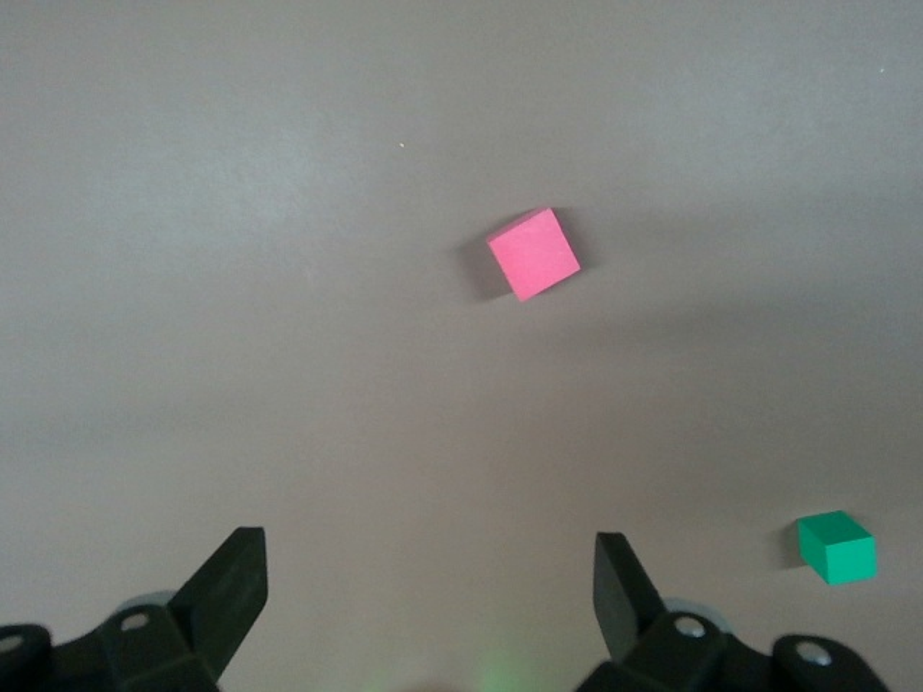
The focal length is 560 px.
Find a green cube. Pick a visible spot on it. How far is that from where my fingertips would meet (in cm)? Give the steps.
Where the fingertips would meet: at (430, 563), depth ≈ 16.4 cm
Green cube: at (835, 545), depth ≈ 56.3 cm
Forward = object depth − fingertip depth = 56.3 − 16.4 = 39.9 cm
Right of the fingertips ≈ 38.6 cm
Down from the fingertips ≈ 13.5 cm
Straight-line distance = √(forward² + right² + down²) = √(39.9² + 38.6² + 13.5²) = 57.1 cm
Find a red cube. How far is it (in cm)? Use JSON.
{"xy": [535, 251], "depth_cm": 47.6}
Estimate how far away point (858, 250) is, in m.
0.534
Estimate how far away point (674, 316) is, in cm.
55.0
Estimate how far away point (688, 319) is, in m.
0.551
